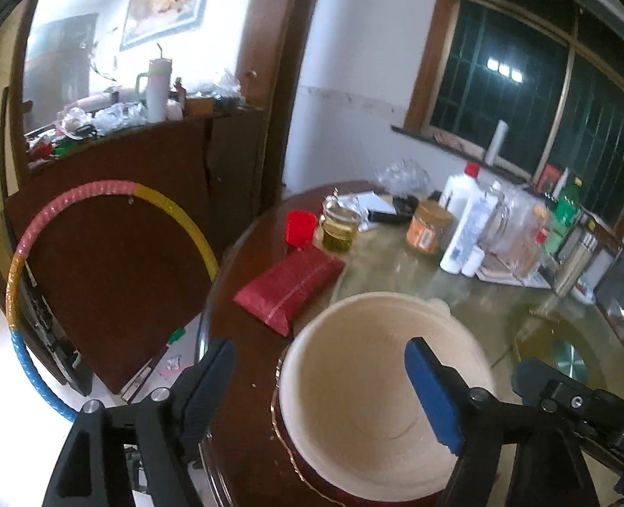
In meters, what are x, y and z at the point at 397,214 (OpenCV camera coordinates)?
(0.196, -0.092, 0.589)

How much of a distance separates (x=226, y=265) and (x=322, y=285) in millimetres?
149

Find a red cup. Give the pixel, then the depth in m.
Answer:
(301, 228), 0.457 m

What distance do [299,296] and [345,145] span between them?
1554mm

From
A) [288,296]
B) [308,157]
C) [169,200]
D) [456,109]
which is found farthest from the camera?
[308,157]

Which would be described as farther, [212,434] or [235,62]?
[235,62]

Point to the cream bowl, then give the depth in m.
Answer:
[366,391], 0.172 m

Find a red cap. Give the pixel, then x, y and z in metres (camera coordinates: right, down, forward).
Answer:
[471,169], at (0.298, -0.162, 0.423)

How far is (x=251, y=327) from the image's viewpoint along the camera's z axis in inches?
12.33

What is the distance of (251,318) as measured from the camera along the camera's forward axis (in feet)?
1.061

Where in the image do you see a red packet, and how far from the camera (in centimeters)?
(289, 285), 35.9 centimeters

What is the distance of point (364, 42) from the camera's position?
1281 mm

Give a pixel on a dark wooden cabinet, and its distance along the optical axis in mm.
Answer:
[114, 252], 721 mm

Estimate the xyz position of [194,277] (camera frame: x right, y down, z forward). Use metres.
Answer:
(-0.515, 0.098, 1.089)

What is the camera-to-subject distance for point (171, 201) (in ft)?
2.838

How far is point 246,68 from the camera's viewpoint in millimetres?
1192

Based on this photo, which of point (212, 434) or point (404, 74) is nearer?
point (212, 434)

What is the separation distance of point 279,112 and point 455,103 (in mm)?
1126

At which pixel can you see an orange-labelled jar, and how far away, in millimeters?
(429,232), 437 millimeters

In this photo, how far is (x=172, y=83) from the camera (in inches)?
32.95

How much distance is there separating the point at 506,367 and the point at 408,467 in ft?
1.009

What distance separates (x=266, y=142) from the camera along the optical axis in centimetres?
159.5

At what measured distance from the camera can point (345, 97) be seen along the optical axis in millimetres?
1520
